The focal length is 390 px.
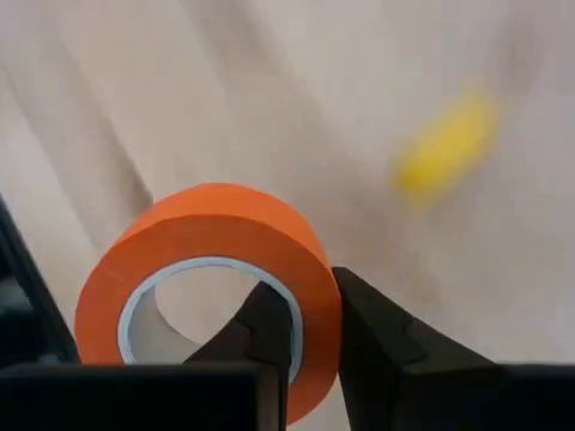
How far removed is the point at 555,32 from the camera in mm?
140

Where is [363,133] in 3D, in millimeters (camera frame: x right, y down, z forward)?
(31, -34, 160)

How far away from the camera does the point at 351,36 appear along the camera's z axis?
0.159 meters

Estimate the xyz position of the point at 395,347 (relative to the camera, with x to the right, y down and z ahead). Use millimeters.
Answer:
(17, 21, 63)

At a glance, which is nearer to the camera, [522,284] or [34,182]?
[522,284]

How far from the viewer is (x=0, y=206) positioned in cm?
21.9

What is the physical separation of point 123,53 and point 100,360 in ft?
0.524

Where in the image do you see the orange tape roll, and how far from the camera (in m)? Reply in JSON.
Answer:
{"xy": [205, 287], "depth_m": 0.186}

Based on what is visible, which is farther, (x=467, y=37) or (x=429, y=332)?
(x=467, y=37)

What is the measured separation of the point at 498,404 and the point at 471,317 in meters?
0.129

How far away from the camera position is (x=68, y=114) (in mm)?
202

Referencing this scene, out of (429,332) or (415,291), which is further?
(415,291)

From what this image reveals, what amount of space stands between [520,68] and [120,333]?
0.158 m

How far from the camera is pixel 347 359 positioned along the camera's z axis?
84mm

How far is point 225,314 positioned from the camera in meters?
0.183

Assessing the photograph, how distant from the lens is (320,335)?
0.085 meters

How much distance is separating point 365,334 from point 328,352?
0.055 feet

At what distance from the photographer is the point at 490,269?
15.1 cm
